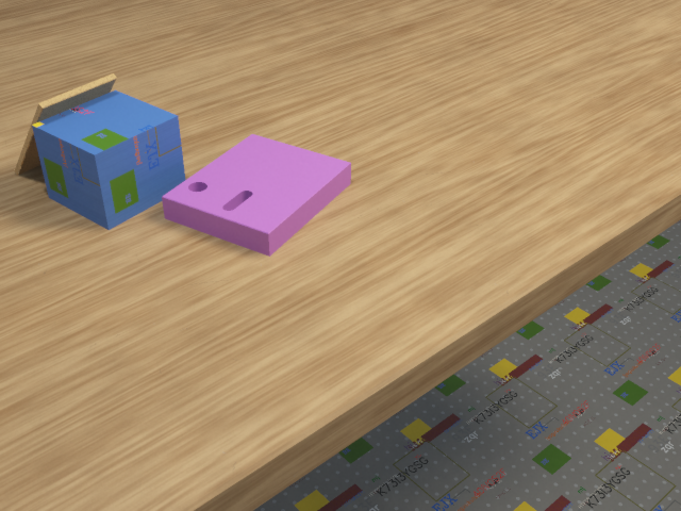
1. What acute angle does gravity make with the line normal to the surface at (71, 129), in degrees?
About 0 degrees
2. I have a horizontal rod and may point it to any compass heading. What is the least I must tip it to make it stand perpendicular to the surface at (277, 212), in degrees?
About 90 degrees
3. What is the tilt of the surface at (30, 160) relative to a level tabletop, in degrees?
About 53 degrees
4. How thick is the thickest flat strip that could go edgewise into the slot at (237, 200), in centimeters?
About 0.8 cm
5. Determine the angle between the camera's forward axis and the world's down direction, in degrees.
About 54 degrees
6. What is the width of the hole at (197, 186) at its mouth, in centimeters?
About 1.2 cm
